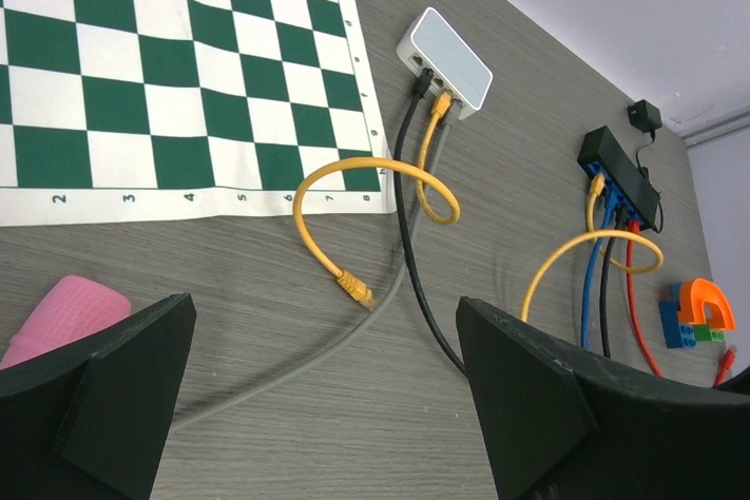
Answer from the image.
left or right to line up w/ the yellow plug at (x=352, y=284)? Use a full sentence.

To center on the yellow plug at (x=352, y=284), the arm must translate right.

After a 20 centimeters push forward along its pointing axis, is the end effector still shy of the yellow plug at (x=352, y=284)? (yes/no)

no

